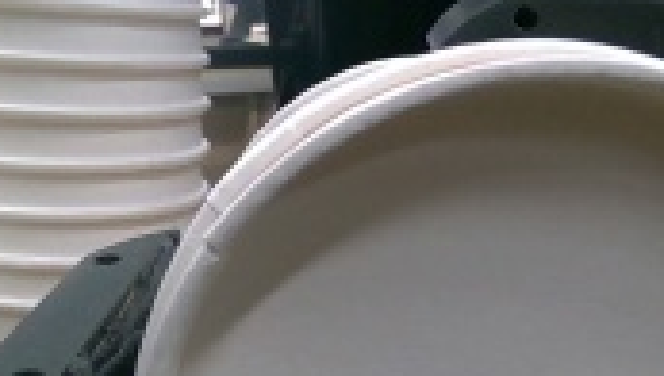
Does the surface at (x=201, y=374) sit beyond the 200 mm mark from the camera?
nope
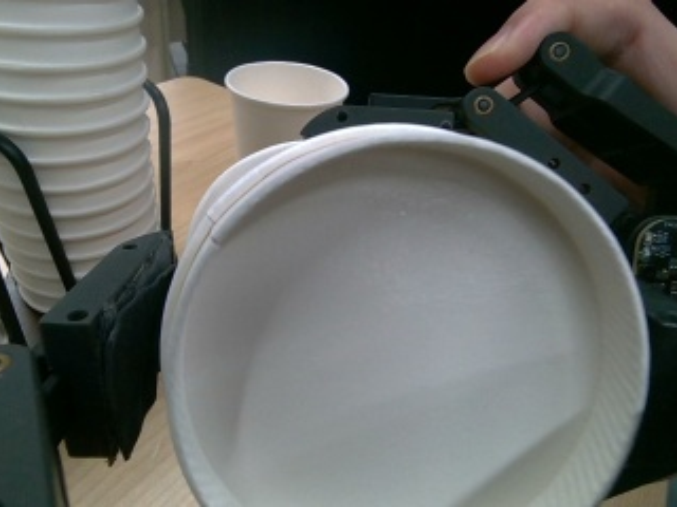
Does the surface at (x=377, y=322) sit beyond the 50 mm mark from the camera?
yep
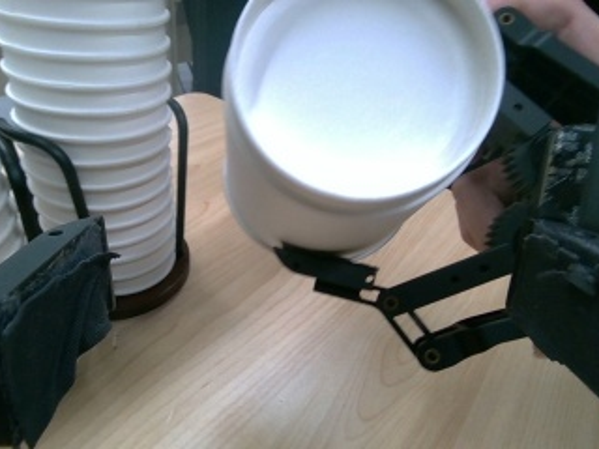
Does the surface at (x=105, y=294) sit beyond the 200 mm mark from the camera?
nope
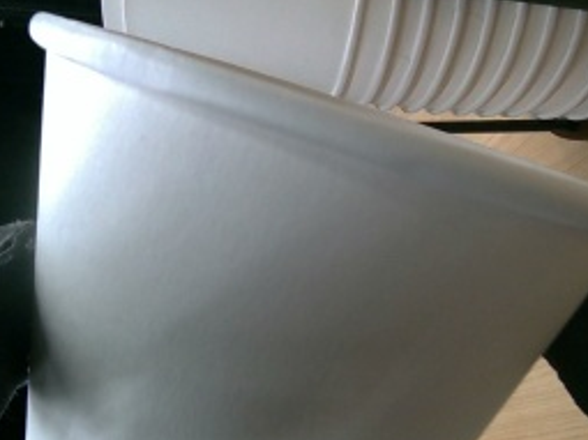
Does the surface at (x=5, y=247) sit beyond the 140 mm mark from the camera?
nope
